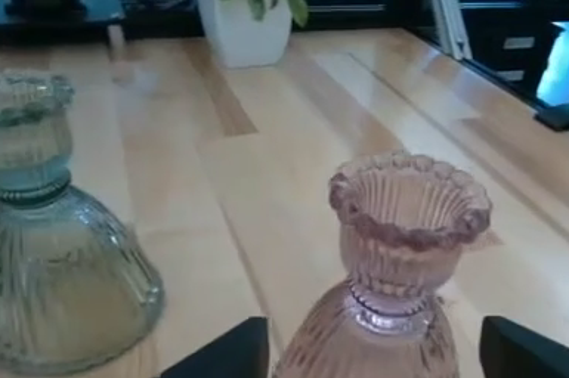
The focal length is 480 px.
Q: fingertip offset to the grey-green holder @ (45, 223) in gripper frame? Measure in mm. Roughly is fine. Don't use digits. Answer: left by one hundred ten millimetres, up by eleven millimetres, forward by sixty millimetres
